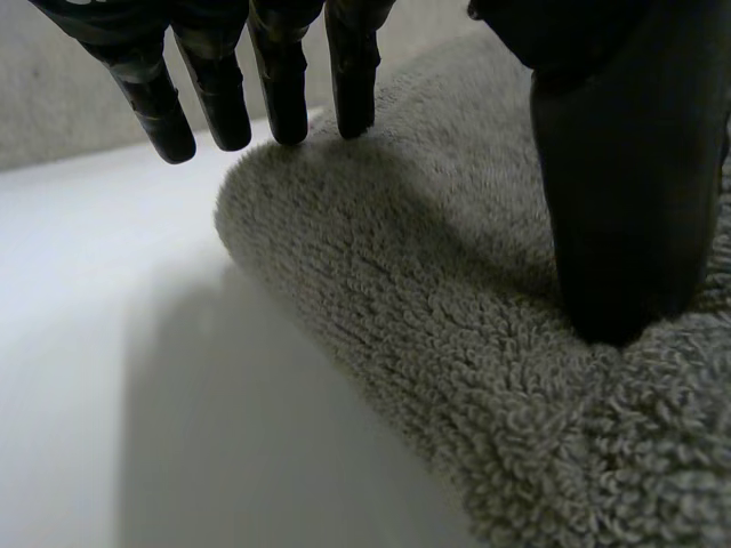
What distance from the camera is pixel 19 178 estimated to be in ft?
1.57

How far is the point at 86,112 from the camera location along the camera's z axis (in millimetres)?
550

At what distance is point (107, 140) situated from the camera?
0.57m

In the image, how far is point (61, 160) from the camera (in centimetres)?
55.3

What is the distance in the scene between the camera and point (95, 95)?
1.797 ft

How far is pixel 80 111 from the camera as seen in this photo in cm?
54.7

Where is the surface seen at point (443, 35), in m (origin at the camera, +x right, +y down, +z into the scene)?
(0.126, -0.395, 0.726)

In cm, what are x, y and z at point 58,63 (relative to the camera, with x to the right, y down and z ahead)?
(-36.0, -25.1, 52.0)

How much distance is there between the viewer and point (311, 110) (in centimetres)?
67.3

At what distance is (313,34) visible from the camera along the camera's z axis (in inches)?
24.96

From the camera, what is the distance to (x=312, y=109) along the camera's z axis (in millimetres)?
674
